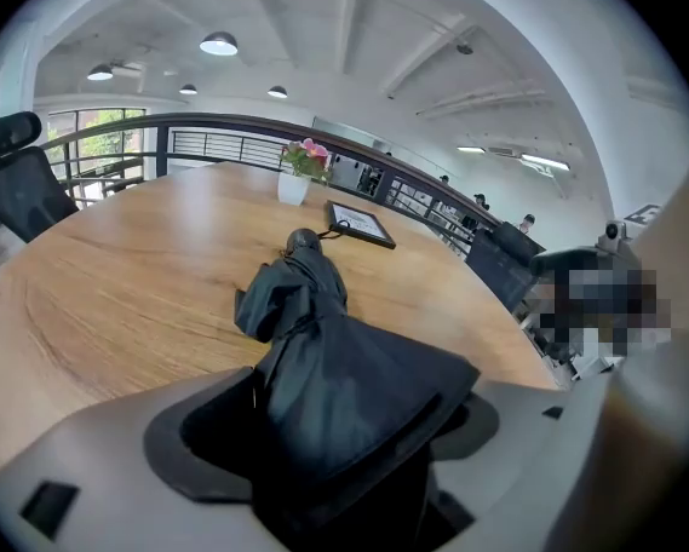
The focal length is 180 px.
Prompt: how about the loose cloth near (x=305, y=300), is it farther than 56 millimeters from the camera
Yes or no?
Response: yes

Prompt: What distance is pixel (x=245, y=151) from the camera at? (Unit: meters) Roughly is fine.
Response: Around 4.92 meters.

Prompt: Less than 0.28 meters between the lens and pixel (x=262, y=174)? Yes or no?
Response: no

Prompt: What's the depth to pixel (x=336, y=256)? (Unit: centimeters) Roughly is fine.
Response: I'd estimate 28 centimeters.

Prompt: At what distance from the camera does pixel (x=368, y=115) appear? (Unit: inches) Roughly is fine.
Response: About 175 inches from the camera.

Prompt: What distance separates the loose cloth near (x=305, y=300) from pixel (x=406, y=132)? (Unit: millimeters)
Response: I get 6759 millimeters.

